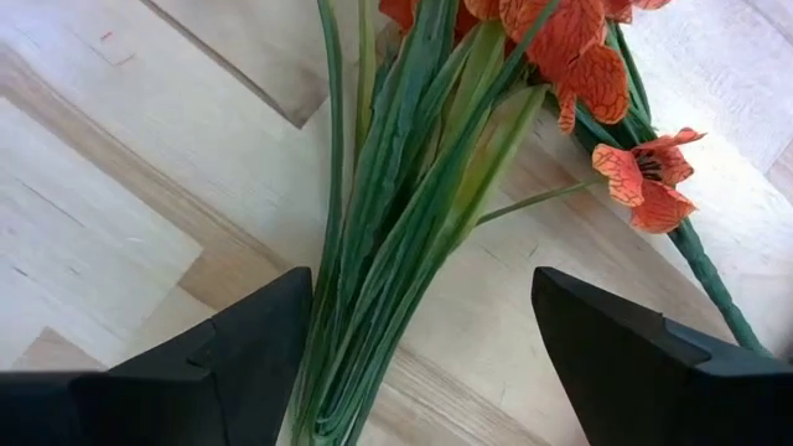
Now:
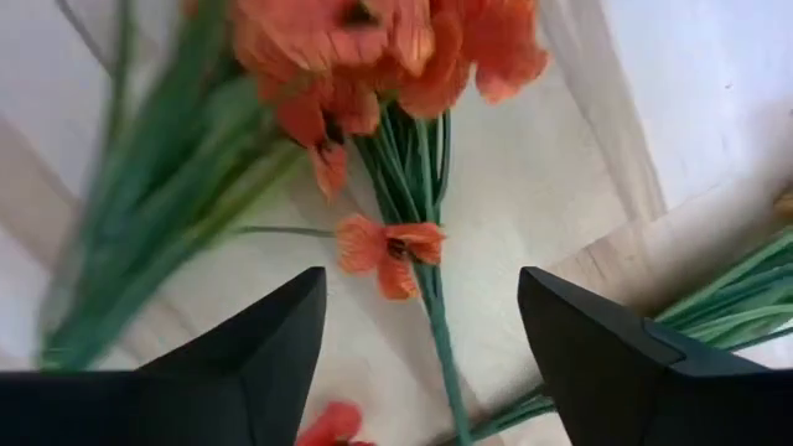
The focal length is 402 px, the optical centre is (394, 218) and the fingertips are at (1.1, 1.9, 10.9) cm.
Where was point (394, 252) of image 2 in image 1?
[648, 173]
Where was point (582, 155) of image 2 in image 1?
[755, 35]
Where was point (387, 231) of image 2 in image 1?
[637, 152]
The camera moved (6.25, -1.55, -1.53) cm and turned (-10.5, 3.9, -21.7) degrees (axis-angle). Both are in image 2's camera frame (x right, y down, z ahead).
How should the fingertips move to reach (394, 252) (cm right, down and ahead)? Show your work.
Same point in image 1: (648, 173)
Lens distortion: small
With the camera's turn undone = (648, 173) rotated by (10.5, -3.9, 21.7) degrees = (627, 193)
Parallax in x = 627 - 394 = 233 px
Pixels from centre = 627 - 394 = 233 px
Depth = (focal length * move right - pixels from centre * move ahead) / parallax = (402 * 6.25 - 233 * (-1.53)) / 233 = (2512.5 - (-356.49)) / 233 = 2868.99 / 233 = 12.3 cm
Right of the camera = (x - centre x) * depth / focal length = (394 - 394) * 12.3 / 402 = 0.0 cm
Down from the camera = (y - centre y) * depth / focal length = (252 - 218) * 12.3 / 402 = 1.0 cm
From the fingertips = (right, down, depth) - fingertips = (0.0, 1.0, 12.3) - (1.1, 1.9, 10.9) = (-1.1, -0.9, 1.4) cm
Between the fingers? no
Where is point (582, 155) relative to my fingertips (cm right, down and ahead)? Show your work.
Same point in image 1: (755, 35)
Lens distortion: small
With the camera's turn undone = (755, 35) rotated by (10.5, -3.9, 21.7) degrees = (786, 104)
Parallax in x = 786 - 582 = 204 px
Pixels from centre = 786 - 394 = 392 px
Depth = (focal length * move right - pixels from centre * move ahead) / parallax = (402 * 6.25 - 392 * (-1.53)) / 204 = (2512.5 - (-599.76)) / 204 = 3112.26 / 204 = 15.3 cm
Right of the camera = (x - centre x) * depth / focal length = (582 - 394) * 15.3 / 402 = 7.2 cm
Down from the camera = (y - centre y) * depth / focal length = (155 - 218) * 15.3 / 402 = -2.4 cm
From the fingertips = (right, down, depth) - fingertips = (7.2, -2.4, 15.3) - (1.1, 1.9, 10.9) = (6.1, -4.3, 4.4) cm
Between the fingers? no
